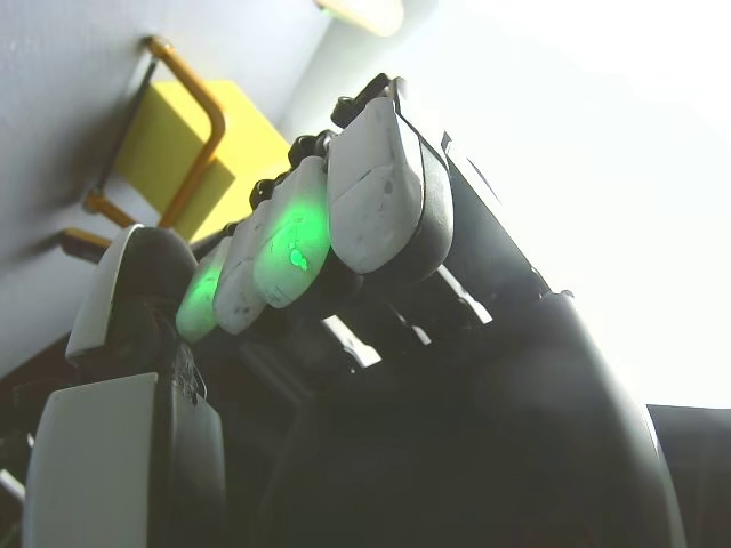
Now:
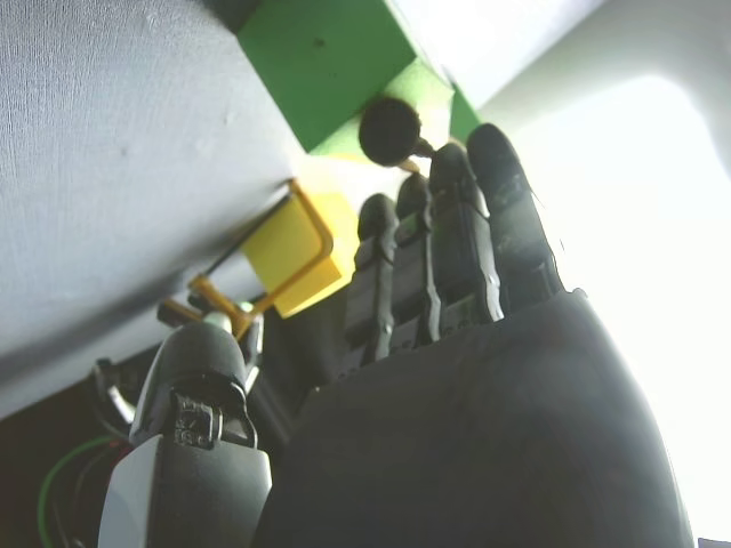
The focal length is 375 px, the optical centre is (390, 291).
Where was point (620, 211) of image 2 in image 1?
[582, 52]
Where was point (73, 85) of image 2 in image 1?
out of view
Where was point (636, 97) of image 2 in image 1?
out of view
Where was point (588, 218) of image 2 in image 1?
[547, 69]
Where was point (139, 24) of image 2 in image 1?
out of view
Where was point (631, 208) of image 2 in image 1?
[594, 45]
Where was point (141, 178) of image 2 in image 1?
out of view
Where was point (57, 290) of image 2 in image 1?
out of view
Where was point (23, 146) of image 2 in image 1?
out of view
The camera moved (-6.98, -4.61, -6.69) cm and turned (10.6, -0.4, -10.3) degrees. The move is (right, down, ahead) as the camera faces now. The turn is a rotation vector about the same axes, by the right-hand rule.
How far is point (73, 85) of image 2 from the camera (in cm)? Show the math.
Same point in image 1: out of view, so can't triangulate
Depth by eye ≈ 14.0 cm
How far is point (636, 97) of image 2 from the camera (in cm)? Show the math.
Same point in image 1: out of view, so can't triangulate
Depth by eye ≈ 56.1 cm
